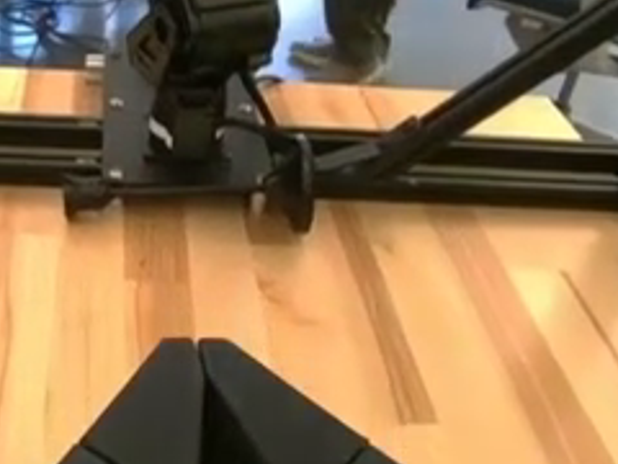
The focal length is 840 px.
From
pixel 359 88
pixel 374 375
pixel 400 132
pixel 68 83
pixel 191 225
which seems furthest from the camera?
pixel 359 88

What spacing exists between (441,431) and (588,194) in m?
0.289

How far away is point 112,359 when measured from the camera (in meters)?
0.482

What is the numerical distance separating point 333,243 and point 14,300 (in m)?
0.232

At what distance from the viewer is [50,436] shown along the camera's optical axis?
0.428 meters

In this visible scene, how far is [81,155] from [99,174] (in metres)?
0.030

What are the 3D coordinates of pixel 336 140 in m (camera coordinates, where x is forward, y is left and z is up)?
(0.689, -0.018, 0.073)

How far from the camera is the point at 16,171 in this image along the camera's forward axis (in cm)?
59.7

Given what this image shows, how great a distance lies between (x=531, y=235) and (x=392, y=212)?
101mm

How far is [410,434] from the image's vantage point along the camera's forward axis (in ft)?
1.592

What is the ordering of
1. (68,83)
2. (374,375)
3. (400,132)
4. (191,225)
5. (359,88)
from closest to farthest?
1. (374,375)
2. (191,225)
3. (400,132)
4. (68,83)
5. (359,88)

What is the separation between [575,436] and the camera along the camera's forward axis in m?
0.510

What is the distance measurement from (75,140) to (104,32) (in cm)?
182.1

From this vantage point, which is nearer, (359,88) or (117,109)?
(117,109)

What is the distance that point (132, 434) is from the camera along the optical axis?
0.075m

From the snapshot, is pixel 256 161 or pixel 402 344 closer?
pixel 402 344

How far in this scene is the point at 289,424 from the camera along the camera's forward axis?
0.266 ft

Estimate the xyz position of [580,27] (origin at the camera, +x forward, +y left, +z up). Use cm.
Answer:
(60.8, -17.6, 13.7)

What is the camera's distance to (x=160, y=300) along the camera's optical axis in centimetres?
53.2

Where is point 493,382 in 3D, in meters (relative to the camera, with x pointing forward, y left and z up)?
(0.532, -0.106, -0.090)

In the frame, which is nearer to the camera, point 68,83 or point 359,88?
point 68,83

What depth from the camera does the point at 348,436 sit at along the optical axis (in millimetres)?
80

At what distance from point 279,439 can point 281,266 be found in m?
0.506
